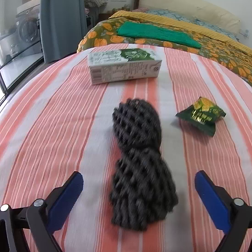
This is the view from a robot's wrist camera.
Input: Where along the depth axis is the green snack wrapper at pixel (202, 115), counting from the camera (cm)?
Output: 17.2 cm
Input: Tell me how far it is between the white-green carton at pixel (124, 65) and the striped cloth at pixel (47, 128). Answer in cm.
Output: 14.5 cm
Input: What's the camera's distance to the green folded cloth at pixel (157, 34) (cm)?
Output: 48.9 cm
Input: Can you tell me which is farther away, the white-green carton at pixel (124, 65) or the striped cloth at pixel (47, 128)?
Output: the white-green carton
